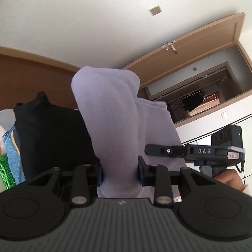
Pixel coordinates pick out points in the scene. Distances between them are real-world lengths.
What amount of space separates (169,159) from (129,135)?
0.110m

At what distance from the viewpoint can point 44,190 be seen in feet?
0.201

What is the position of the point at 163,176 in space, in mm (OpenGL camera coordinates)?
(24, -32, -86)

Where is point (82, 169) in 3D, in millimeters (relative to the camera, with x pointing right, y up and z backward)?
(-30, -30, -94)

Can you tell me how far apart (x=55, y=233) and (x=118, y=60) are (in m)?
1.665

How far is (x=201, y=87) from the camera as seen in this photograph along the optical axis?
3.453 m

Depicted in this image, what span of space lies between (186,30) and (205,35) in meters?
0.257

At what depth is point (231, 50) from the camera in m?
2.358

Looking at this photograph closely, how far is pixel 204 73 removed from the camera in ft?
9.051

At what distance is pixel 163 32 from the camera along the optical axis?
1.217m

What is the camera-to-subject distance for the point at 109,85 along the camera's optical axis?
0.401 feet

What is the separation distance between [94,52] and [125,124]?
1349 millimetres

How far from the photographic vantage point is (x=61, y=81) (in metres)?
1.202

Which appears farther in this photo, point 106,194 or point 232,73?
point 232,73

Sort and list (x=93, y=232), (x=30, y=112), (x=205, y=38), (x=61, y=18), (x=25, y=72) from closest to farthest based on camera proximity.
(x=93, y=232) < (x=30, y=112) < (x=61, y=18) < (x=25, y=72) < (x=205, y=38)

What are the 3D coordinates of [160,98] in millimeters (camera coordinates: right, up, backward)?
(826, 654, -3400)

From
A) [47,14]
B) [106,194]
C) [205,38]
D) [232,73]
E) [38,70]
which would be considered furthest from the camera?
[232,73]

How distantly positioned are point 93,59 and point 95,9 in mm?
612

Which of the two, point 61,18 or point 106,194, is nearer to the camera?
point 106,194

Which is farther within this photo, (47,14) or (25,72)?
(25,72)

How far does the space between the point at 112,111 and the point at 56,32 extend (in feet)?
3.556

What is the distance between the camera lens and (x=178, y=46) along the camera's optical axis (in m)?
1.381

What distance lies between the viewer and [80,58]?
1.235 m
